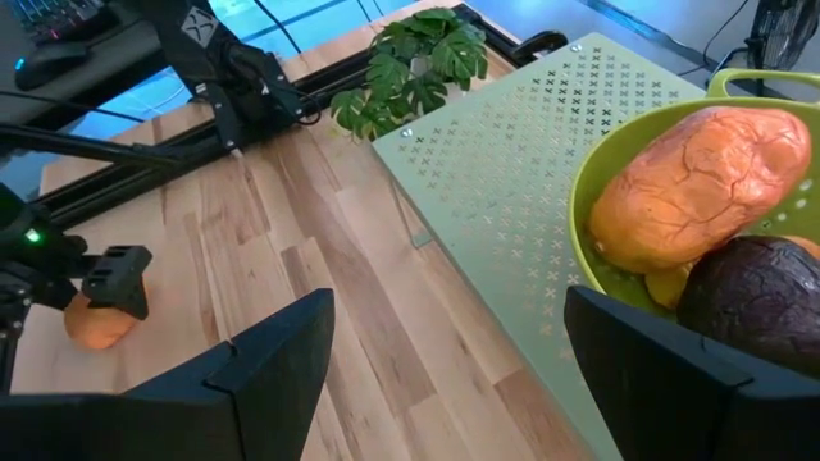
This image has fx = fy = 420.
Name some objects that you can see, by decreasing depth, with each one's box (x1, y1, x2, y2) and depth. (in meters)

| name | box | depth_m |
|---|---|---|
| black fan | [715, 0, 820, 73] | 1.362 |
| green potted plant | [331, 8, 488, 141] | 0.492 |
| green perforated metal panel | [374, 33, 703, 460] | 0.298 |
| green colander | [569, 69, 820, 314] | 0.206 |
| yellow fruit | [644, 263, 694, 310] | 0.193 |
| orange sweet potato | [588, 106, 811, 274] | 0.162 |
| dark purple vegetable | [678, 236, 820, 376] | 0.148 |

